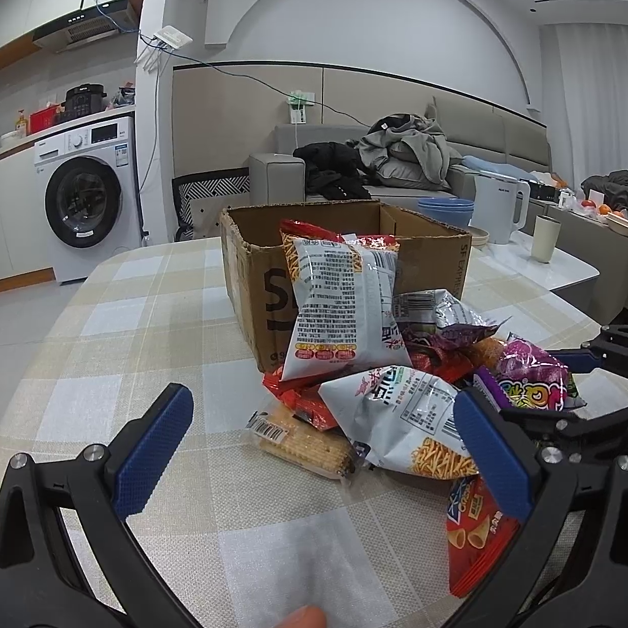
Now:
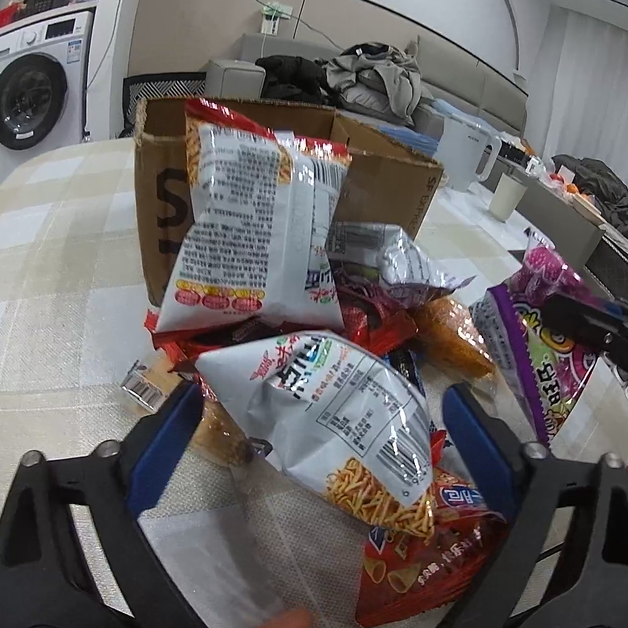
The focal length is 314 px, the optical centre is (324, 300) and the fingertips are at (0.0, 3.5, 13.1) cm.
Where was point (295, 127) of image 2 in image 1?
[353, 225]
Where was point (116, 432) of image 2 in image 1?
[242, 465]
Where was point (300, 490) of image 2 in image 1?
[393, 489]
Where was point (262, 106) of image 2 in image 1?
[320, 206]
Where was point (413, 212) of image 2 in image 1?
[455, 276]
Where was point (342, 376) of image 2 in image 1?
[413, 386]
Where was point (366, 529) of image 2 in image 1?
[445, 509]
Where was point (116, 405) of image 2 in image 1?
[240, 445]
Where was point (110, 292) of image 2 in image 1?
[220, 366]
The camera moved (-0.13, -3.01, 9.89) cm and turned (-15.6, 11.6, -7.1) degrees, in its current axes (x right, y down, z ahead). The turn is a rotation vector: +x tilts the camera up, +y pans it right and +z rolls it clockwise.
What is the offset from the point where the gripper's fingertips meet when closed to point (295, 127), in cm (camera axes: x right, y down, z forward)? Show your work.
Match in image 1: (353, 225)
Lens distortion: too large to triangulate
Depth by eye ≈ 27.6 cm
Right of the camera ≈ -2.9 cm
Down from the camera ≈ -17.2 cm
Offset = (right, down, depth) - fingertips = (-2.9, -17.2, 27.6) - (0.0, 3.5, 13.1) = (-2.9, -20.7, 14.5) cm
Would closing now pinch that exact spot? no
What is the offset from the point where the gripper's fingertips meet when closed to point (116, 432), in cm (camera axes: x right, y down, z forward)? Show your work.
Match in image 1: (242, 465)
Lens distortion: too large to triangulate
Depth by eye ≈ 11.6 cm
Right of the camera ≈ -10.0 cm
Down from the camera ≈ 6.3 cm
Offset = (right, down, depth) - fingertips = (-10.0, 6.3, 11.6) - (0.0, 3.5, 13.1) = (-10.0, 2.8, -1.5) cm
Would closing now pinch that exact spot? no
